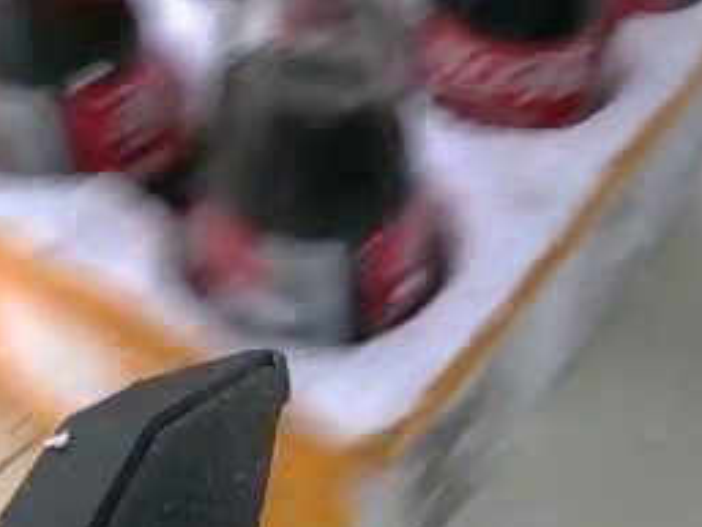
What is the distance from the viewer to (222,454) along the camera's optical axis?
0.09 meters

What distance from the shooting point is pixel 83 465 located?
0.250ft

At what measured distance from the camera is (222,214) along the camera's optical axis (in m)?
0.24

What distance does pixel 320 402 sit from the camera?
0.23 metres

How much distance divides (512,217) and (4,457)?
0.559 ft

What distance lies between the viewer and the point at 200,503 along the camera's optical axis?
3.29 inches

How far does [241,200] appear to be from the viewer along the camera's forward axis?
0.23 metres

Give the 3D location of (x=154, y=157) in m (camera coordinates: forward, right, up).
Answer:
(0.282, -0.047, 0.026)

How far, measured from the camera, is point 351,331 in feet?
0.79

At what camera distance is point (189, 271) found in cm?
24.8

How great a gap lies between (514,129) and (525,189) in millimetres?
24

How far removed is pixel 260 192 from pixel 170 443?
0.15 meters

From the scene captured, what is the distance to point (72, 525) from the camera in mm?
70

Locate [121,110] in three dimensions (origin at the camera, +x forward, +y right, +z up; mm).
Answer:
(272, -53, 36)

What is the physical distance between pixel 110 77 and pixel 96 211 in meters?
0.03

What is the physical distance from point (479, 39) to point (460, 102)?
0.056 feet

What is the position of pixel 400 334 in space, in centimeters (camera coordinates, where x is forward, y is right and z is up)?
(23.7, 1.1, -1.6)

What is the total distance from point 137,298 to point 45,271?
0.03 metres
